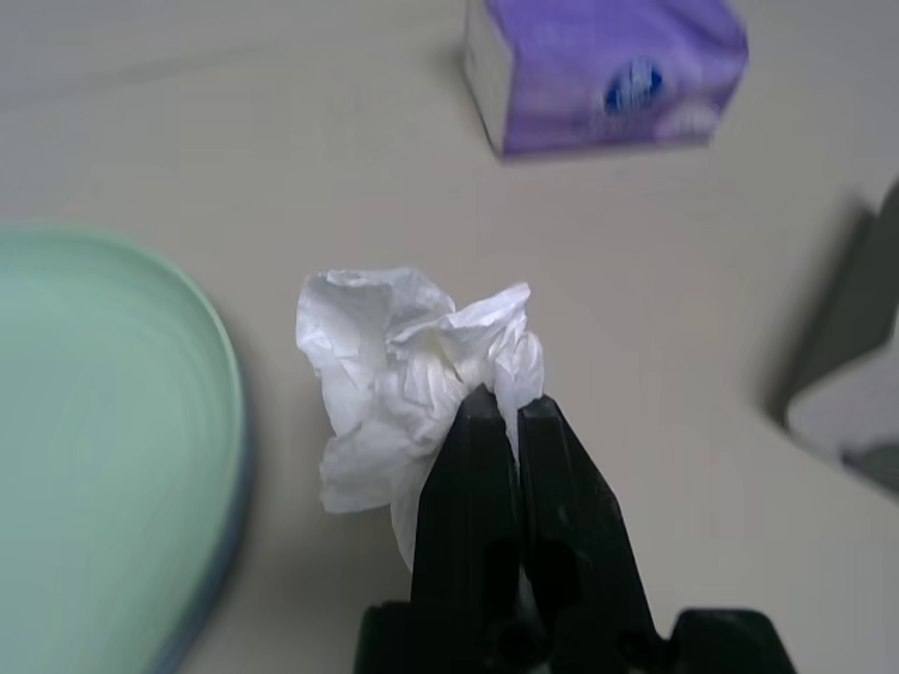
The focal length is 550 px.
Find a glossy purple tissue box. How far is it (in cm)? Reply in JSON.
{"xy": [566, 73], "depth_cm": 24.1}
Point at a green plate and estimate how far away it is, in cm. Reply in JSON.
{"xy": [122, 421], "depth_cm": 17.3}
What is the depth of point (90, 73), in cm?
30.7
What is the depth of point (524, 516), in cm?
8.5
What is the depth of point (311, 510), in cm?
17.4
